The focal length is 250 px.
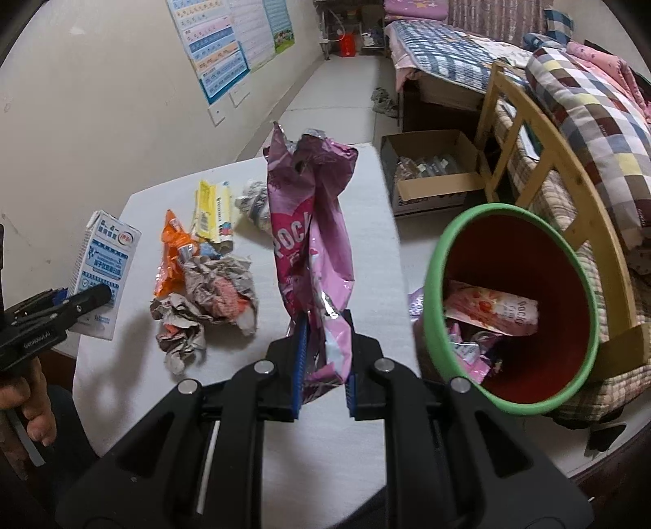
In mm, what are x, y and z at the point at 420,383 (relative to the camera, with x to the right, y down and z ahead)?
(31, 41, 69)

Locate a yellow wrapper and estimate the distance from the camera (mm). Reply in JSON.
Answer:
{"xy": [214, 214], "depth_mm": 317}

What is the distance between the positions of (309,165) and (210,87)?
3.328 ft

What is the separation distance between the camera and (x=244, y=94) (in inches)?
38.94

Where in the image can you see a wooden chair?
[541,171]

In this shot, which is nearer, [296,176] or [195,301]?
[296,176]

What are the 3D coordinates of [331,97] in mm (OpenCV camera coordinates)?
(45, -1055, 1429)

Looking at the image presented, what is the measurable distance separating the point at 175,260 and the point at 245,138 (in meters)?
1.037

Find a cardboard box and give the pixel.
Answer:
(435, 171)

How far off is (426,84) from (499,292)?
656 millimetres

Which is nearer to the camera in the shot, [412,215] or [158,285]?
[158,285]

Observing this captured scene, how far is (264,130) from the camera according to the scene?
122.0 centimetres

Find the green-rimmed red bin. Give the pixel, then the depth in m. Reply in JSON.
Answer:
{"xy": [512, 309], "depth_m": 0.290}

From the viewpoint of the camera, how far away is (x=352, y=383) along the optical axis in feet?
0.241

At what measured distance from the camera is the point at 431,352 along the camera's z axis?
0.688 feet

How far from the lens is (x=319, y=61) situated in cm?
186.8

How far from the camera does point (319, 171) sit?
11.1 cm

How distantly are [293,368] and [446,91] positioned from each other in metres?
0.855

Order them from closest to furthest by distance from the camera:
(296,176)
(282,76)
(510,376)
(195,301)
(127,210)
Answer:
(296,176) < (195,301) < (510,376) < (127,210) < (282,76)

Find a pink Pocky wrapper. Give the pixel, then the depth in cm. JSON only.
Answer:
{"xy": [311, 252], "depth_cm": 11.3}

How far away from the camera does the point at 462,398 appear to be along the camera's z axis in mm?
59

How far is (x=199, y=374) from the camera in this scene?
232mm
